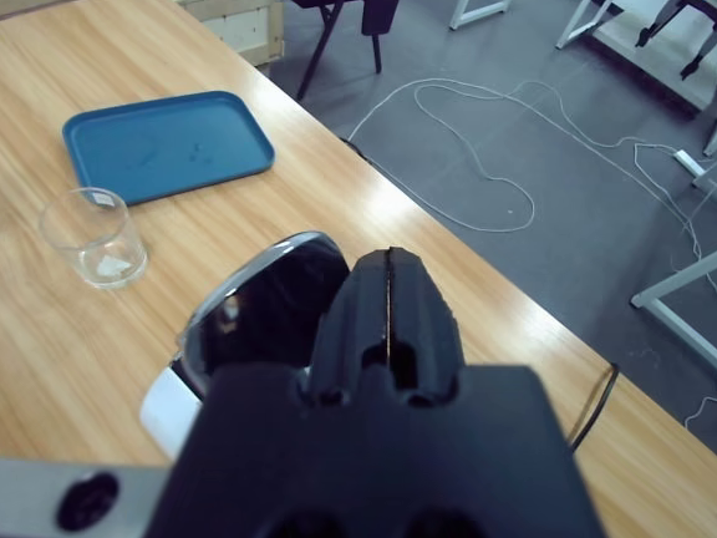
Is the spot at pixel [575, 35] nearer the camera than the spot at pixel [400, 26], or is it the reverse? spot at pixel [400, 26]
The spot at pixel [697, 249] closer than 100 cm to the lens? no
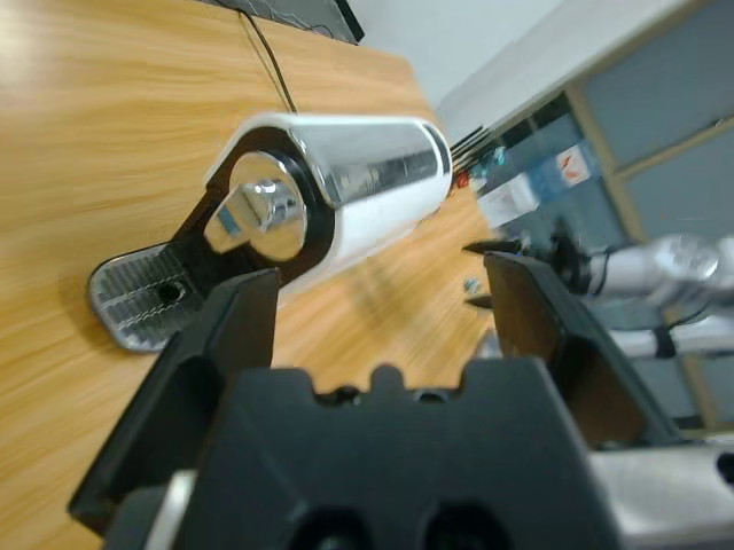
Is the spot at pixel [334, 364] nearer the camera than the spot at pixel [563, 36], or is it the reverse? spot at pixel [334, 364]
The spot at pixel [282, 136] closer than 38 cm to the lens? yes
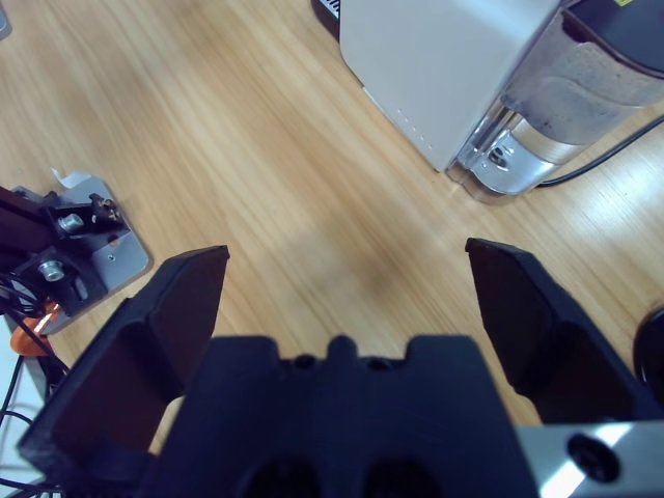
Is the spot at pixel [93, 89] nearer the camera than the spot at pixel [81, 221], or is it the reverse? spot at pixel [81, 221]
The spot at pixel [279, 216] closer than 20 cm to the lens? no
